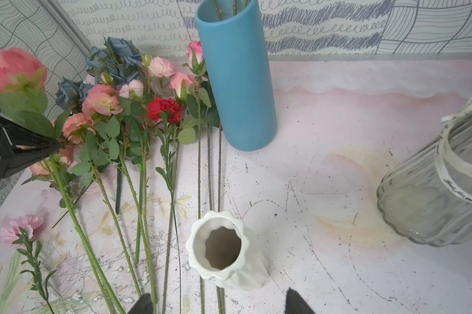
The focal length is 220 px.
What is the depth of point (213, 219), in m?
0.182
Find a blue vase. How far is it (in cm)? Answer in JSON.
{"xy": [233, 37], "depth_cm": 24.0}
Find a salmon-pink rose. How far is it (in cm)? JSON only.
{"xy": [178, 78], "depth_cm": 46.8}
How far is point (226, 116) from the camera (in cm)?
34.6
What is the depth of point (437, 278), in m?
0.263
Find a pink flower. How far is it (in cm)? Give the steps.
Position in the image: (161, 67)
Edge pixels: (149, 66), (175, 66)
Span in pixels = 175 − 149 = 26 px
Physical span ≈ 5.4 cm
Distance = focal length × physical span / span in pixels = 220 × 5.4 / 26 = 45.7 cm
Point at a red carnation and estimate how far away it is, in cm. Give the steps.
Position in the image: (159, 105)
Edge pixels: (147, 110), (181, 111)
Span in pixels = √((181 − 147)² + (111 − 110)²) = 34 px
Physical span ≈ 6.8 cm
Distance = focal length × physical span / span in pixels = 220 × 6.8 / 34 = 44.0 cm
